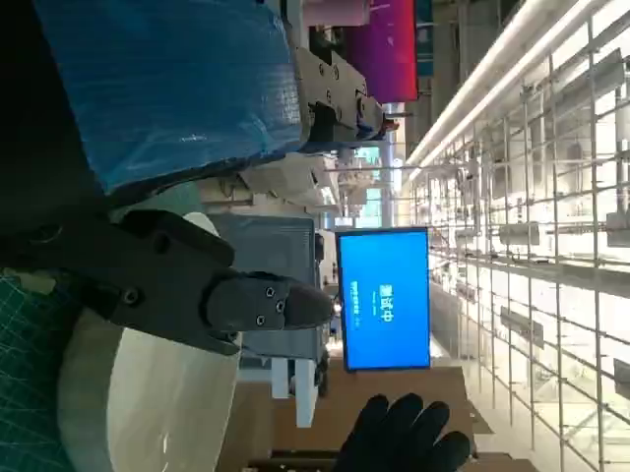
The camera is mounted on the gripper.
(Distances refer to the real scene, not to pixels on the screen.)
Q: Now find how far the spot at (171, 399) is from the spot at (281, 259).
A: ~0.82 meters
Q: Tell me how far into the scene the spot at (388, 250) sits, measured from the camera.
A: ~1.41 meters
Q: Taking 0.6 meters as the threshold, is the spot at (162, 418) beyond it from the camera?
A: No
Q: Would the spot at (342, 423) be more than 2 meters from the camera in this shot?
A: Yes
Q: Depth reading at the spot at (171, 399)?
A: ~0.38 meters
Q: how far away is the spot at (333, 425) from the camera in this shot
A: ~3.16 meters
